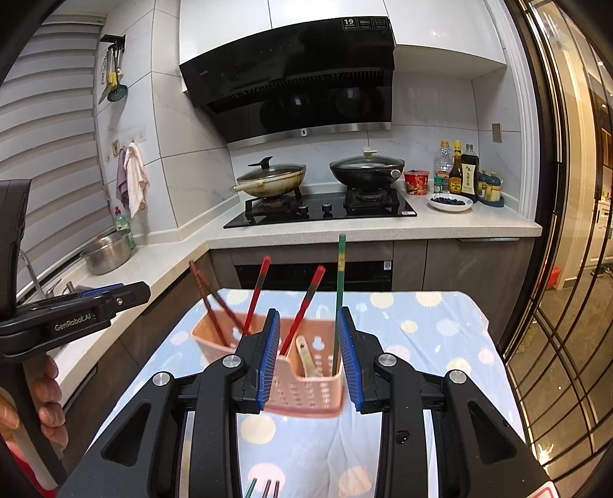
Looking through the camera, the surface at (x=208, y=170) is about 1.072 m away.
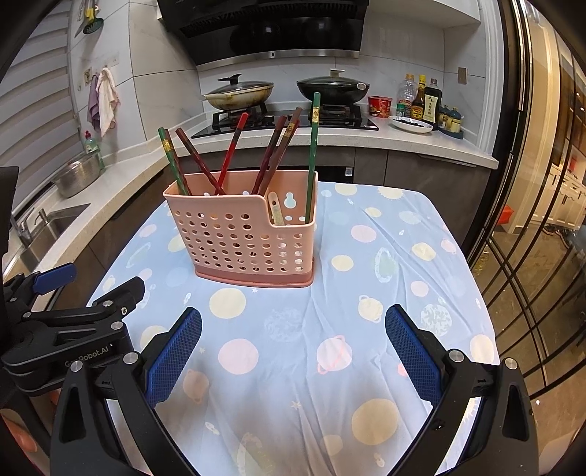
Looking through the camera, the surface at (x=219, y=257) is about 0.295 m away.
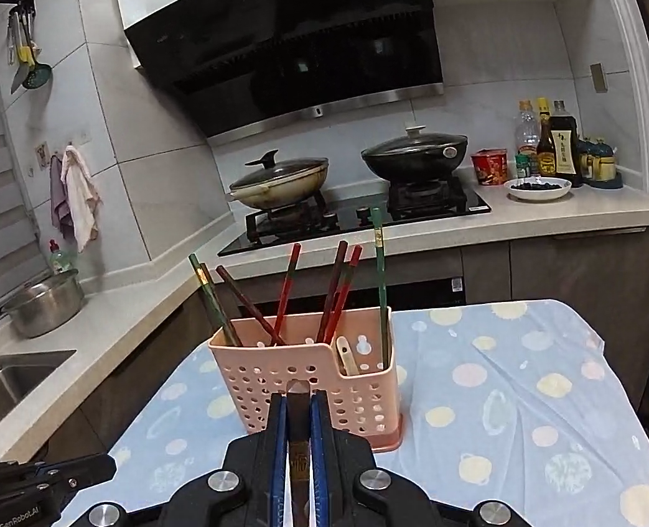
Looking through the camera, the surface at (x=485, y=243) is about 0.845 m away.
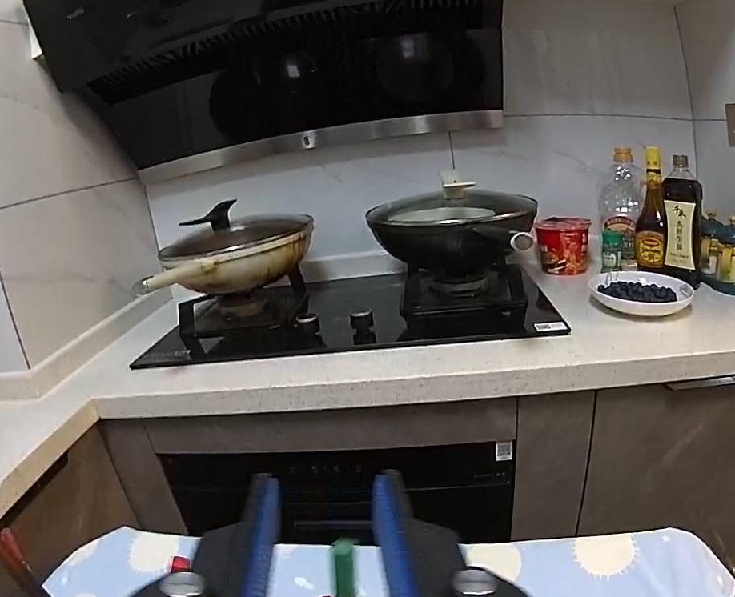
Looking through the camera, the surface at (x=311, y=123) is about 1.076 m away.
